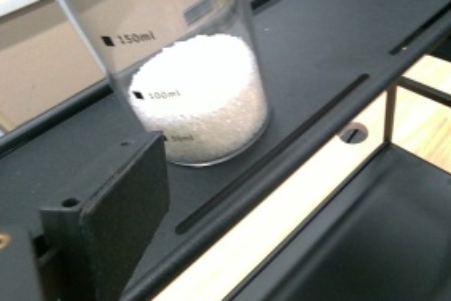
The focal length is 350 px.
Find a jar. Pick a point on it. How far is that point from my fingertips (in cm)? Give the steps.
Where the fingertips would meet: at (305, 149), depth ≈ 11.4 cm
Jar: at (192, 85), depth ≈ 15.4 cm
Ahead = object depth − fingertip depth = 15.4 − 11.4 = 4.0 cm
Right of the fingertips ≈ -4.7 cm
Down from the fingertips ≈ -2.6 cm
Distance = √(ahead² + right² + down²) = √(4.0² + (-4.7)² + (-2.6)²) = 6.7 cm
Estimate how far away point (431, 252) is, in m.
0.362
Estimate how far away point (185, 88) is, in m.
0.154
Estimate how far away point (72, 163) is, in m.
0.196
